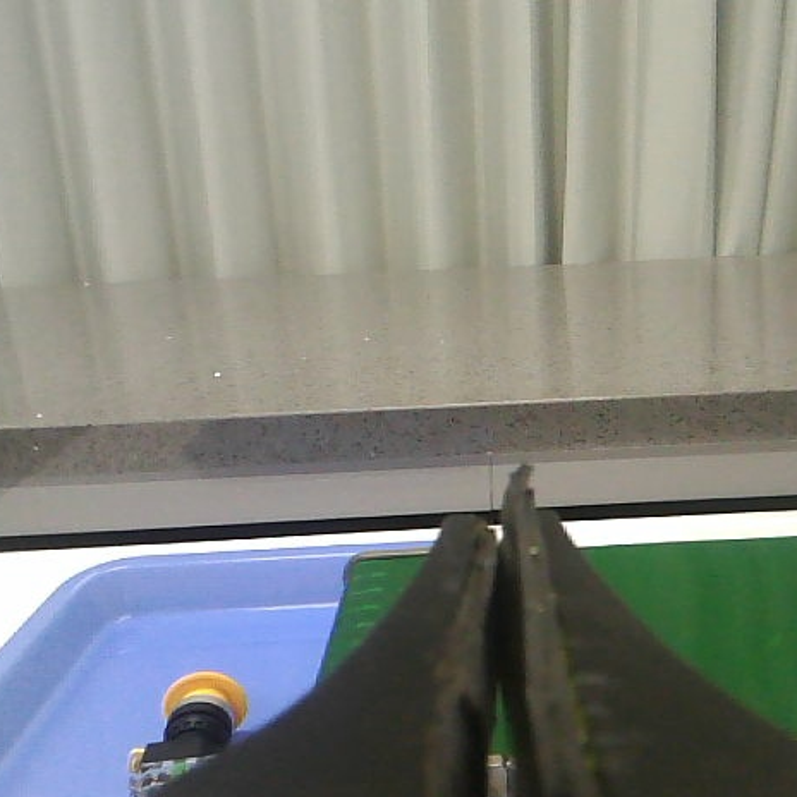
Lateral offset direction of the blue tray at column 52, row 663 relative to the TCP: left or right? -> left
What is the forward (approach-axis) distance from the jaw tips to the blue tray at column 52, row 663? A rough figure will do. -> 28 cm
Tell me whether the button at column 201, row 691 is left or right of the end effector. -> left
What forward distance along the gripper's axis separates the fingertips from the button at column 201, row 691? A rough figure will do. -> 23 cm
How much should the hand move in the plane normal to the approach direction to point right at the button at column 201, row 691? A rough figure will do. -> left 14 cm, down 20 cm
